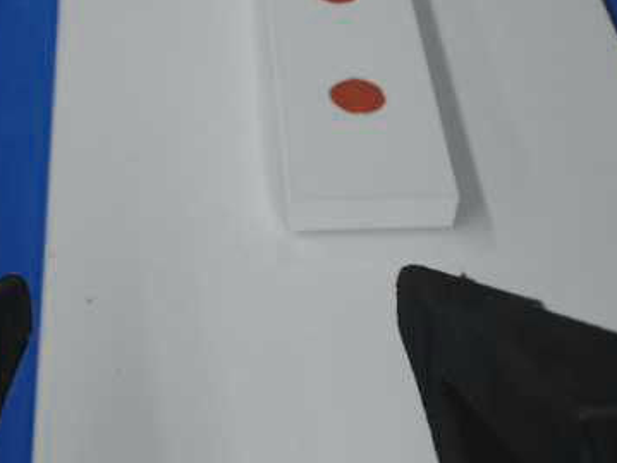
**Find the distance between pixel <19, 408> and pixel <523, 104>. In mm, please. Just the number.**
209

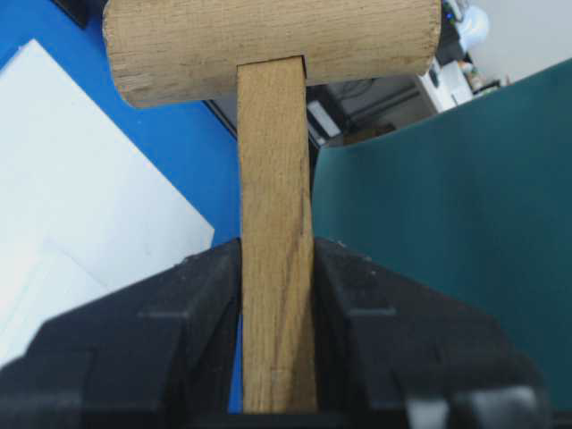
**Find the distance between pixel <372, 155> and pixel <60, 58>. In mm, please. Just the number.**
348

